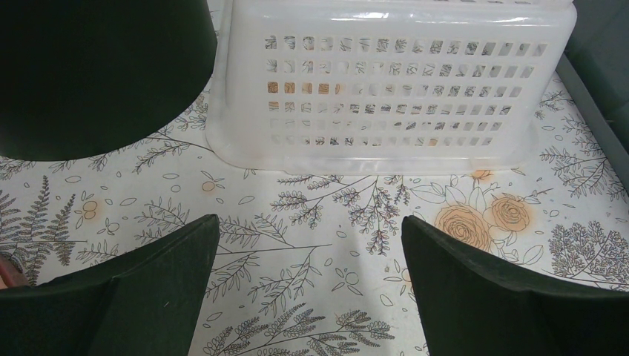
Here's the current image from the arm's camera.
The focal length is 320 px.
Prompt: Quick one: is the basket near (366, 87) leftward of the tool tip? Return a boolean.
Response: False

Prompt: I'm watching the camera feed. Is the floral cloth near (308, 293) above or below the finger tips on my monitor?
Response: Below

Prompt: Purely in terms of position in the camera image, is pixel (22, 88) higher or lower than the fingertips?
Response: Higher

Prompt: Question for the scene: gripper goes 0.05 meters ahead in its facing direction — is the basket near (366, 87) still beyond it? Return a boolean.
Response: True

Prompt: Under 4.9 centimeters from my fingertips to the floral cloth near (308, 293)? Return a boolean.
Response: False

